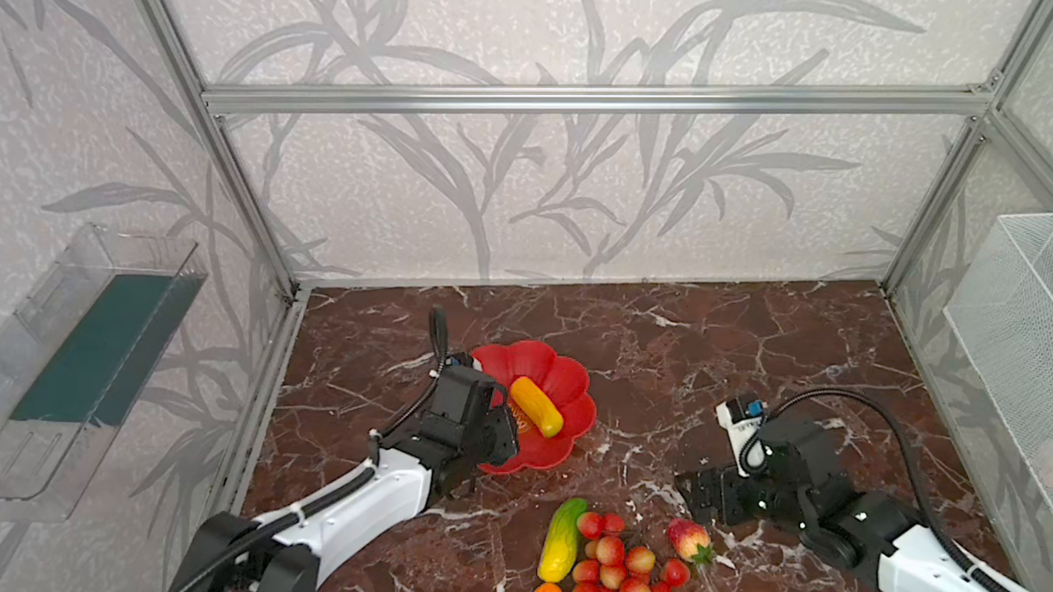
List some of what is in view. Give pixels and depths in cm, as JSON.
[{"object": "fake strawberry with green leaf", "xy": [690, 540], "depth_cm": 86.6}]
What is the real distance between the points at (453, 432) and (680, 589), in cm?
40.5
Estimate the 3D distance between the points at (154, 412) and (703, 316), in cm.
90.0
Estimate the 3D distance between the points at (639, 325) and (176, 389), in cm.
75.9
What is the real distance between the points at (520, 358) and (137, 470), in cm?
56.7
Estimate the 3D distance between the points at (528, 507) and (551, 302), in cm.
42.1
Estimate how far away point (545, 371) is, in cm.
107.8
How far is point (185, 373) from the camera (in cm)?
95.9
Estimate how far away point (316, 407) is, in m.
1.06
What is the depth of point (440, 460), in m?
0.64
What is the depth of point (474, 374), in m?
0.74
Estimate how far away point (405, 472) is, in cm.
60.6
